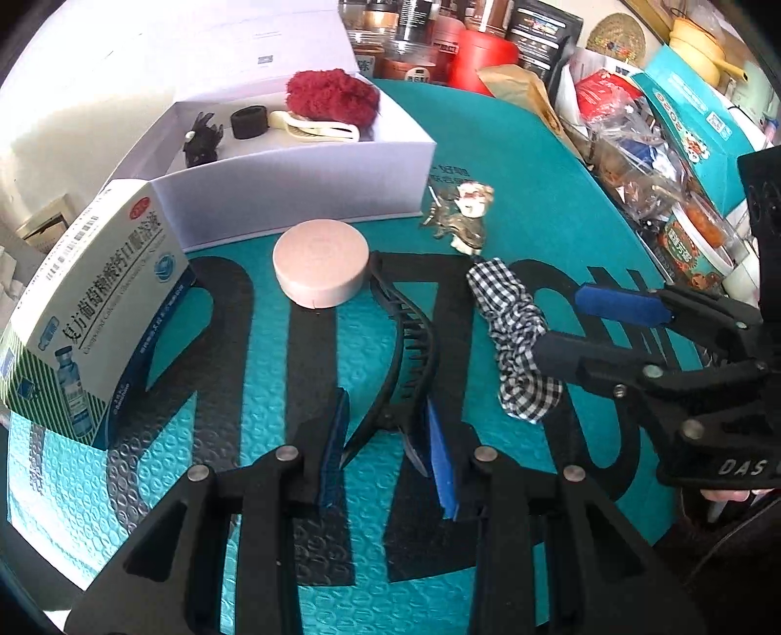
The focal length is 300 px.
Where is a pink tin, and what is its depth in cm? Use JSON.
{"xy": [320, 269], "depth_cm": 14.5}
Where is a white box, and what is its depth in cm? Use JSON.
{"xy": [303, 205], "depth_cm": 17.4}
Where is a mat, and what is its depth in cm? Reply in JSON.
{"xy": [513, 171], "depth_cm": 28.3}
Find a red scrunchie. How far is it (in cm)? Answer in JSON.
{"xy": [332, 95], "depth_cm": 21.4}
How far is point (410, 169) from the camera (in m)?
0.174
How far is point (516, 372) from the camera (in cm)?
13.0
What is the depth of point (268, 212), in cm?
16.9
